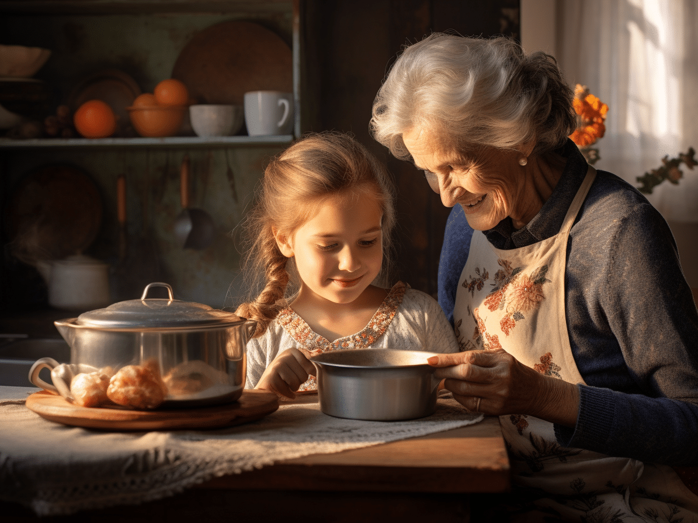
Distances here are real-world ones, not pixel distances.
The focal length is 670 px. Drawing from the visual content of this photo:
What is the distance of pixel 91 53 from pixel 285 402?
213cm

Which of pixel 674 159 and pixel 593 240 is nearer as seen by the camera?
pixel 593 240

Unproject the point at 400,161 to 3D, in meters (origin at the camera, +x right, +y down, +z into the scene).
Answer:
(0.20, -0.38, 2.57)

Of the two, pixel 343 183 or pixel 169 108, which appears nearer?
pixel 343 183

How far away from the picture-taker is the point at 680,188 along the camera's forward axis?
2.85 metres

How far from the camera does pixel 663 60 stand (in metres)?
2.81

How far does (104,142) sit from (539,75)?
1597mm

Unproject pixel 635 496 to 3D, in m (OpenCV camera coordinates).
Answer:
(0.49, 0.41, 1.14)

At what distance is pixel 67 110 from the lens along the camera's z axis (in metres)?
2.43

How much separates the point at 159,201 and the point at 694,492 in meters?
2.16

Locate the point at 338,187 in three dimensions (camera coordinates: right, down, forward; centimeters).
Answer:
(-2, -15, 132)

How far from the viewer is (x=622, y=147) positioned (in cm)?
286

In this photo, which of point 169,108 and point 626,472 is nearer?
point 626,472

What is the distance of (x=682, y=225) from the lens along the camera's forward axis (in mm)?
2888

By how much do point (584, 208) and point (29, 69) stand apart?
2114mm

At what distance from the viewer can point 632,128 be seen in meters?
2.86

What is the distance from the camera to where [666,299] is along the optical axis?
3.64ft

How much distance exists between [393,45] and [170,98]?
0.84 m

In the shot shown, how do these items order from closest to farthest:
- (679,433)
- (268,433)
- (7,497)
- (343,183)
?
(7,497)
(268,433)
(679,433)
(343,183)

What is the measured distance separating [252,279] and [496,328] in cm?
64

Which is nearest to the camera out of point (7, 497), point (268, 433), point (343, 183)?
point (7, 497)

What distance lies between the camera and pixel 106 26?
2637 millimetres

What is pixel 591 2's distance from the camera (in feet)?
9.24
